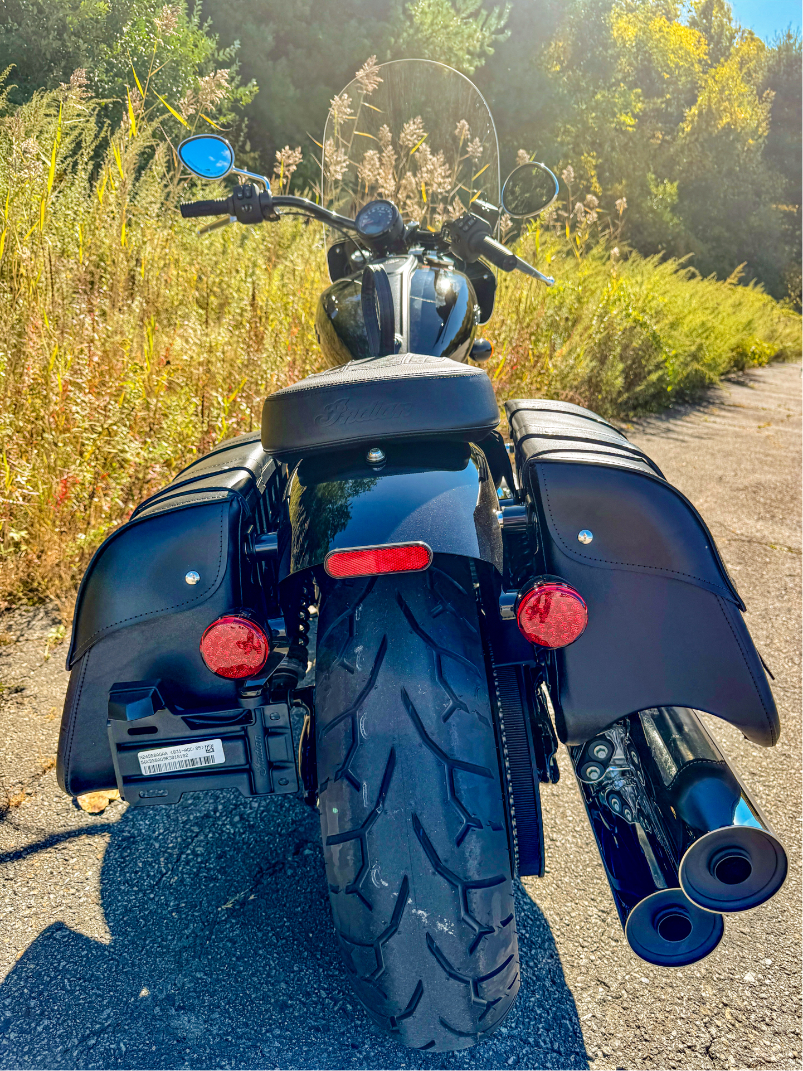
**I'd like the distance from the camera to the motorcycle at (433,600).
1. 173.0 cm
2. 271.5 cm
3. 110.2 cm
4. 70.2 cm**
3. 110.2 cm

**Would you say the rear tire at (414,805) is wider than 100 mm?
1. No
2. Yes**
2. Yes

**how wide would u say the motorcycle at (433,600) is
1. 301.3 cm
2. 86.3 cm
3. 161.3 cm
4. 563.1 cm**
2. 86.3 cm

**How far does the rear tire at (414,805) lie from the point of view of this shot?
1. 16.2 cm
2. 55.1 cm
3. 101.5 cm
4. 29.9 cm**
3. 101.5 cm

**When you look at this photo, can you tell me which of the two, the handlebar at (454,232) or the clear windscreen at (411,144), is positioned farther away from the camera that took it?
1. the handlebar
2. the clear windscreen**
2. the clear windscreen

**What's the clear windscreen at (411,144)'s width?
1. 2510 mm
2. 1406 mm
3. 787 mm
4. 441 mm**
4. 441 mm

